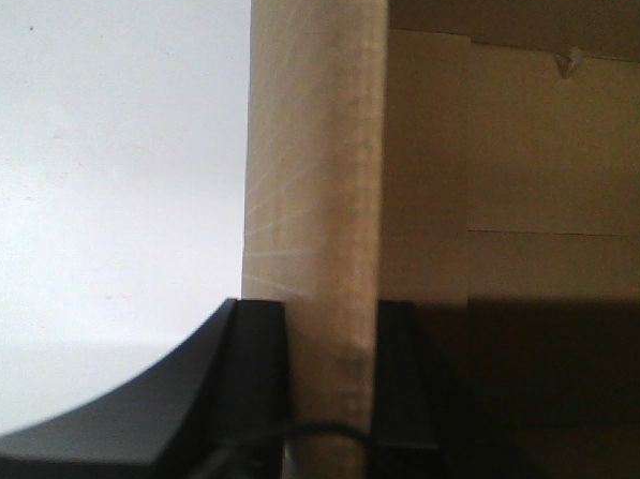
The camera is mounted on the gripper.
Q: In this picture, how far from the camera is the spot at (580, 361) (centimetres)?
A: 37.7 cm.
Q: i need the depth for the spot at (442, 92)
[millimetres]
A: 368 mm.
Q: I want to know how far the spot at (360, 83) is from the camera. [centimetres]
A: 7.2 cm.
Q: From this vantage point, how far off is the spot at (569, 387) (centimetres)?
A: 37.3 cm.
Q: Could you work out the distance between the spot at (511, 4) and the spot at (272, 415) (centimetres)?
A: 32.8 cm.
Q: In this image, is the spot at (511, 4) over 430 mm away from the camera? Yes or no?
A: No.
